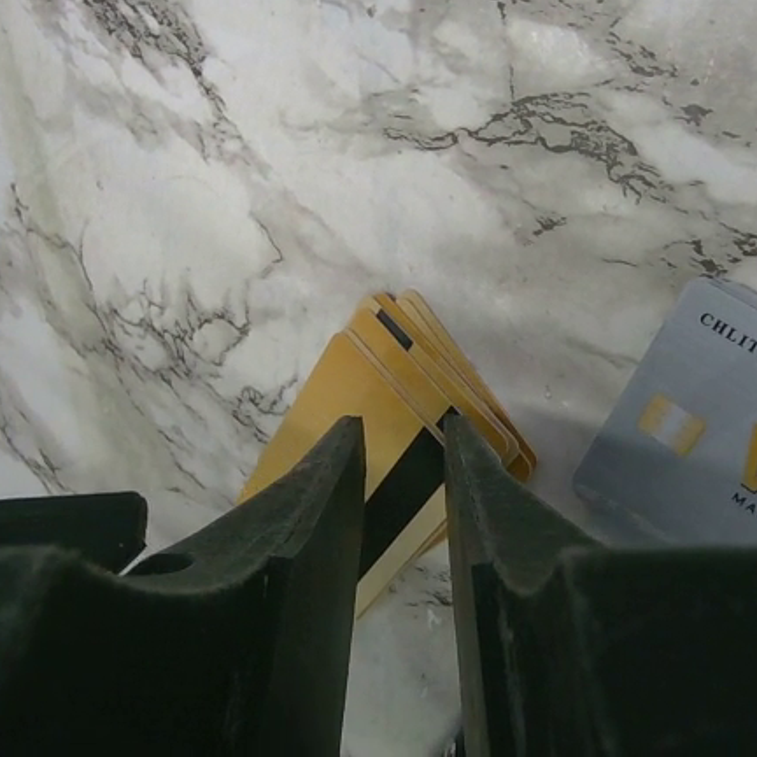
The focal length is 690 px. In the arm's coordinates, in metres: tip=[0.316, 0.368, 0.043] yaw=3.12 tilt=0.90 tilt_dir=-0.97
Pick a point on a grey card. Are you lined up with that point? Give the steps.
Grey card: pixel (750, 431)
Going straight down, the gripper lands at: (456, 408)
Offset right in the image ≈ 0.065 m
Offset up in the image ≈ 0.006 m (measured in the arm's xy plane; from this camera angle, the point appears below the landing spot)
Image right, in the arm's axes = (cos(yaw), sin(yaw)) = (cos(3.12), sin(3.12)) = (-1.000, 0.022)
Image up, in the arm's axes = (-sin(yaw), cos(yaw)) = (-0.022, -1.000)
Move = offset right × image right + offset up × image up = 0.065 × (-1.000, 0.022) + 0.006 × (-0.022, -1.000) = (-0.065, -0.005) m
New position = tip + move = (0.316, 0.368) + (-0.065, -0.005) = (0.251, 0.363) m
Distance to move = √((-0.065)² + (-0.005)²) = 0.065 m
Lined up (within 0.02 m)? 0.065 ≥ 0.02, so no
